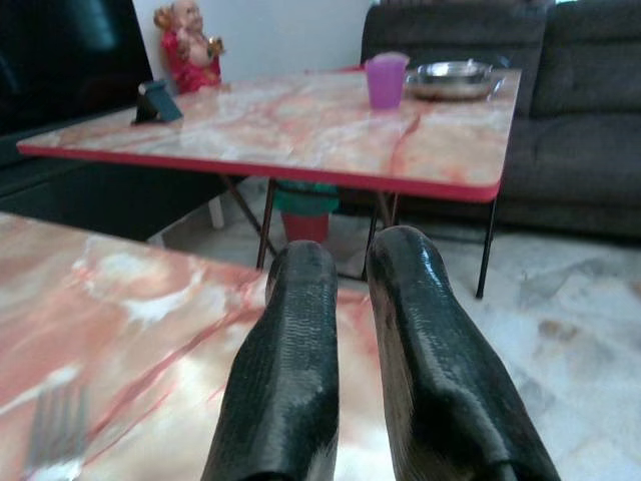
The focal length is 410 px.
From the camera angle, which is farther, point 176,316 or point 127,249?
point 127,249

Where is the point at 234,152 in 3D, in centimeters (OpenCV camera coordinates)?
(-13.8, -13.6, 60.5)

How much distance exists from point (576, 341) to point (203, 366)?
1.260 metres

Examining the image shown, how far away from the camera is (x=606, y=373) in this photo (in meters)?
1.080

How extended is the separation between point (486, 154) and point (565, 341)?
91.9 centimetres

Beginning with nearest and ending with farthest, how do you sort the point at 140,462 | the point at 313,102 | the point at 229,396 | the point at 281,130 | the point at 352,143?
the point at 229,396, the point at 140,462, the point at 352,143, the point at 281,130, the point at 313,102

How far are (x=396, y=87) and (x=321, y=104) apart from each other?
0.177 m

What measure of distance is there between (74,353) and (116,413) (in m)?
0.068

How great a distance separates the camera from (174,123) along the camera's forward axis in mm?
818

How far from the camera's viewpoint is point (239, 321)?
27.1 cm

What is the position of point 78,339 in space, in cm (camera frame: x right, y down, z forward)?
(-16.6, 6.4, 26.7)

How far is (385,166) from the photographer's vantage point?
0.507 metres

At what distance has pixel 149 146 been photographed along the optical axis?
2.247ft

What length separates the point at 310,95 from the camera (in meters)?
0.962

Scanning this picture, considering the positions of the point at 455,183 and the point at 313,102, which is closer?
the point at 455,183

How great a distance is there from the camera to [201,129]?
2.455 ft

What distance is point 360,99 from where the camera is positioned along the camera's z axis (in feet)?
2.859

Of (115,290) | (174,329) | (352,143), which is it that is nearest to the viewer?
(174,329)

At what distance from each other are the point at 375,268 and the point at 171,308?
231mm

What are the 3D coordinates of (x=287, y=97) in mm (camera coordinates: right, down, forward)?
(-92, -348, 959)

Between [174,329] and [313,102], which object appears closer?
[174,329]

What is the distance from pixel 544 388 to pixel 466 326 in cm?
118.4

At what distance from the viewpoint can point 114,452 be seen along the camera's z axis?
193 mm
